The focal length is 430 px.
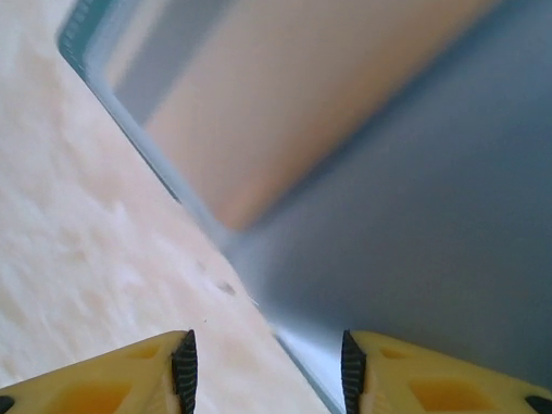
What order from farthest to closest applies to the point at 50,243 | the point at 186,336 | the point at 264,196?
the point at 50,243 > the point at 264,196 > the point at 186,336

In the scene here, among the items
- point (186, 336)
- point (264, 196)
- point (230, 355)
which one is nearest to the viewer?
point (186, 336)

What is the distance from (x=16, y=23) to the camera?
0.137 metres

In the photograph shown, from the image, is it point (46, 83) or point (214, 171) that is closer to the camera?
point (214, 171)

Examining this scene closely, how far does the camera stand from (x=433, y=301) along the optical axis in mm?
94

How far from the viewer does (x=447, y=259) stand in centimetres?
9.0

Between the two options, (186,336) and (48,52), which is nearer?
(186,336)

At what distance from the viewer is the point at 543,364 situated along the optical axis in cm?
8.7

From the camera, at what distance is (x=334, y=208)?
0.099m

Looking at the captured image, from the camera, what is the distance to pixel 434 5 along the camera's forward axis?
78 mm

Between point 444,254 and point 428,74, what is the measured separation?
0.037 meters

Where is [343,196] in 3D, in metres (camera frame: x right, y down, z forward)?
(0.015, -0.003, 0.097)

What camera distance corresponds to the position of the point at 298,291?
0.364 feet

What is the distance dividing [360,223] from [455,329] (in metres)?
0.030

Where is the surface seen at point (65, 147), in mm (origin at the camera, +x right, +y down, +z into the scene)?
(-71, -20, 142)

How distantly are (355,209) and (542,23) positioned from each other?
0.049m

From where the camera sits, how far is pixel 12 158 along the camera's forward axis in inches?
6.27

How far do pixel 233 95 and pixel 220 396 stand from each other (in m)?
0.094

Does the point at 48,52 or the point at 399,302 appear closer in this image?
the point at 399,302

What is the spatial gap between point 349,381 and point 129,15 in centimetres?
10.6

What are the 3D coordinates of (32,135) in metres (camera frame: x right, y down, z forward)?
(-0.087, -0.026, 0.149)

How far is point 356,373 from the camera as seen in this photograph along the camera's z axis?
0.270 ft

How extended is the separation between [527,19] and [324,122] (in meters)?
0.042
